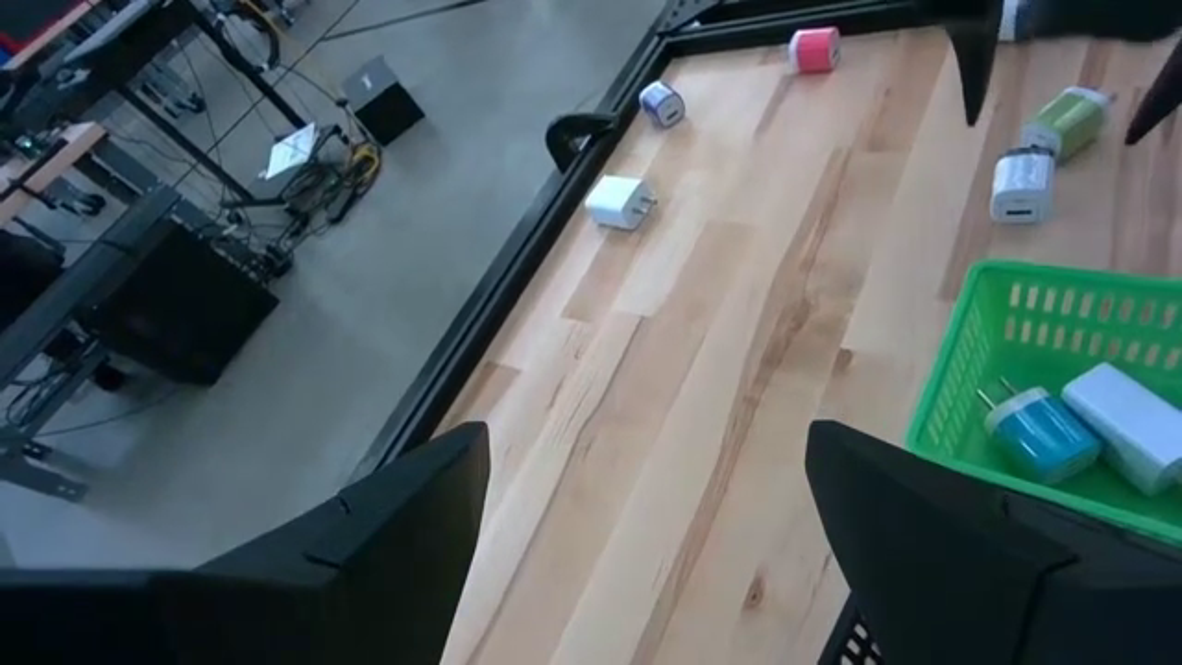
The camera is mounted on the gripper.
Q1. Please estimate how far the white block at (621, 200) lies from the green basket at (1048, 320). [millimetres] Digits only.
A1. 307

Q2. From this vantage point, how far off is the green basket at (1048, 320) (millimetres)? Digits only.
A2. 296

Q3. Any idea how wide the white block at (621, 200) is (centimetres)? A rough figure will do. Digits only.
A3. 5

